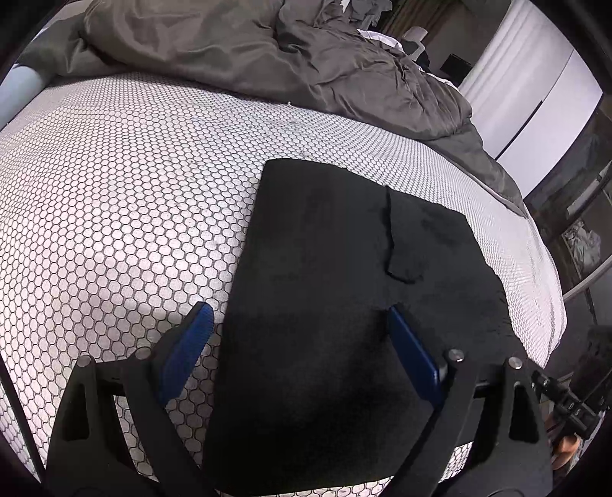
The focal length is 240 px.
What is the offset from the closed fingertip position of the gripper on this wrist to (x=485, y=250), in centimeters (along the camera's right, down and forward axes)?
(34.4, -2.5, 20.4)

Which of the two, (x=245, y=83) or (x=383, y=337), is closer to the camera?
(x=383, y=337)

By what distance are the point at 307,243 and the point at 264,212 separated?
1.38 inches

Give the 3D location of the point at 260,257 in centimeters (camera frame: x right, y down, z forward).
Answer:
(-2.2, 0.7, 13.3)

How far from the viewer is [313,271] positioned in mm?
131

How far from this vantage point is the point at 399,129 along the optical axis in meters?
0.450

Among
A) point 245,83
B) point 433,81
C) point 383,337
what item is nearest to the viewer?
point 383,337

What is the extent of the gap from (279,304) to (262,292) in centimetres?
1.1

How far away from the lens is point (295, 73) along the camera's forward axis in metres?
0.313

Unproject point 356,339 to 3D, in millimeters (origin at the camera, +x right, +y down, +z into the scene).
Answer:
(30, 49, 113)

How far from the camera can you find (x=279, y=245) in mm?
138

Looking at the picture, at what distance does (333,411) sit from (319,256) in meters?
0.087

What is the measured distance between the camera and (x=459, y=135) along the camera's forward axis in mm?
510

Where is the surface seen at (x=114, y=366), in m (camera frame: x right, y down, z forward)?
(-0.066, 0.043, 0.056)

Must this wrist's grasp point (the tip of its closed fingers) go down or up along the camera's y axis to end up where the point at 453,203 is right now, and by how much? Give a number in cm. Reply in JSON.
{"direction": "up", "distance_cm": 11.5}

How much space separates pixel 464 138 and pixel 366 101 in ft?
1.173

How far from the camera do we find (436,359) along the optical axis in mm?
66

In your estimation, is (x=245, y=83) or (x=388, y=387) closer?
(x=388, y=387)

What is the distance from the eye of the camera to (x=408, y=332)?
86 millimetres

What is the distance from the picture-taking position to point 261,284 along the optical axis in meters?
0.124

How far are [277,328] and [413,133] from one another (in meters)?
0.546

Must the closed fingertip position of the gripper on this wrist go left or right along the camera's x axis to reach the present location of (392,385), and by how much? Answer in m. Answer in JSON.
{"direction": "right", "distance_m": 0.050}

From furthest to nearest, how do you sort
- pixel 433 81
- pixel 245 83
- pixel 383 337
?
pixel 433 81 → pixel 245 83 → pixel 383 337

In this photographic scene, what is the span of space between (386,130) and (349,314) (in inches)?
18.19

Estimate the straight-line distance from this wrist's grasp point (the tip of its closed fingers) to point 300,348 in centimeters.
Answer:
2.8

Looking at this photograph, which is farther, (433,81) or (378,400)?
(433,81)

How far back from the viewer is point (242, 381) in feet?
0.318
